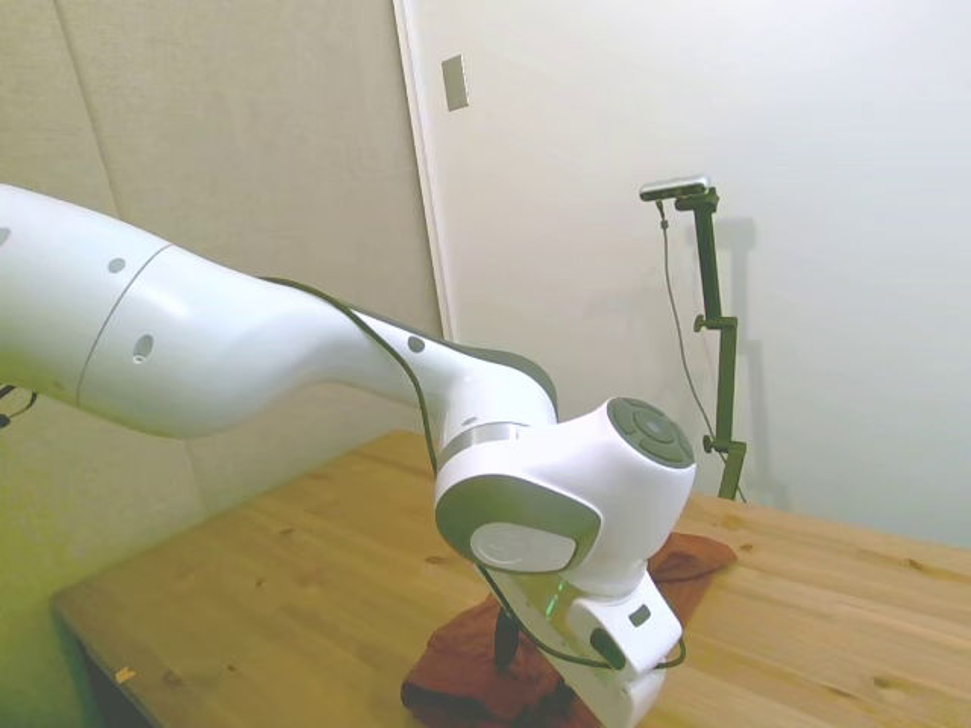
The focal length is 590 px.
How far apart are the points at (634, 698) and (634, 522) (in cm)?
14.7
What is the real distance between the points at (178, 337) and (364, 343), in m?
0.14
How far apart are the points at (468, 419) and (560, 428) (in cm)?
7.0
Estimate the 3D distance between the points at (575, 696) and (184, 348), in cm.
42.4
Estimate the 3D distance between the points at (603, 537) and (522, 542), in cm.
5.9
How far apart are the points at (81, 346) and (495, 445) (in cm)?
24.0
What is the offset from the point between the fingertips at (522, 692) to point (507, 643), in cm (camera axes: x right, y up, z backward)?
-1.6, 5.6, 1.7
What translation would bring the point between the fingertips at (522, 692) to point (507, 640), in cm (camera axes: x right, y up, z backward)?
-1.6, 5.9, 1.8
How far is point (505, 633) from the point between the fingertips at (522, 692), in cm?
7.2
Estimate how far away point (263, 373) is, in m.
0.35
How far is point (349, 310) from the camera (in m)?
0.43
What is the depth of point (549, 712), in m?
0.54
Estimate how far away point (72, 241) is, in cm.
30.8
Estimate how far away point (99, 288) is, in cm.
30.4
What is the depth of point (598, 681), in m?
0.47
